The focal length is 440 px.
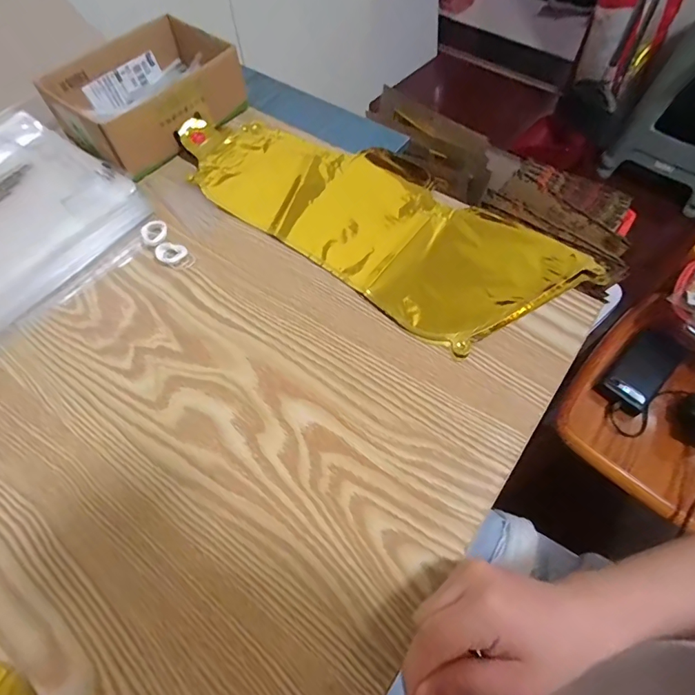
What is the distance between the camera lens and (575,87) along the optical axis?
1616 mm

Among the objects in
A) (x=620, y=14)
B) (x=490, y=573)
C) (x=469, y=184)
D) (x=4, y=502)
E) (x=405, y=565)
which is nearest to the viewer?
(x=490, y=573)

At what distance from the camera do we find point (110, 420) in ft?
1.177

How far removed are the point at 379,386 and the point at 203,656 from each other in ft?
0.714

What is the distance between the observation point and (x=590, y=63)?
1560 millimetres

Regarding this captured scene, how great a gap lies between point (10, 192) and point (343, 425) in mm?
445

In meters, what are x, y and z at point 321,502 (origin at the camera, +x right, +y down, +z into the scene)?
(-0.019, 0.112, 0.320)

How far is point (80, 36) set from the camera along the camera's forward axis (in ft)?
2.087

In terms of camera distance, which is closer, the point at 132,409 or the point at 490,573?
the point at 490,573

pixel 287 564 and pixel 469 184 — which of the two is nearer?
pixel 287 564

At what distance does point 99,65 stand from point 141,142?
5.74 inches

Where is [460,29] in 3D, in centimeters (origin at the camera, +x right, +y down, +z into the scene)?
(58.4, -164.4, 229.7)

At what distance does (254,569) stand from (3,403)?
255 millimetres

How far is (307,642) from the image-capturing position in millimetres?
279

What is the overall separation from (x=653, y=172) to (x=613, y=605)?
1.826m

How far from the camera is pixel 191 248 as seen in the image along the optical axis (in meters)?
0.448

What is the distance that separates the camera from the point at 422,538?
30.6 cm

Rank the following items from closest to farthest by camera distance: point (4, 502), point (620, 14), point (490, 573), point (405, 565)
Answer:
point (490, 573), point (405, 565), point (4, 502), point (620, 14)

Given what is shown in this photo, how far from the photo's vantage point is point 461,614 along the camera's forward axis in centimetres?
23.5

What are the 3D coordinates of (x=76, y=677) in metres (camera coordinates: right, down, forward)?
(-0.168, 0.204, 0.274)

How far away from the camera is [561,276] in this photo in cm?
41.1

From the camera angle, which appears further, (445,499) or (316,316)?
(316,316)

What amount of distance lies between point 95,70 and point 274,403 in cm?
47.0
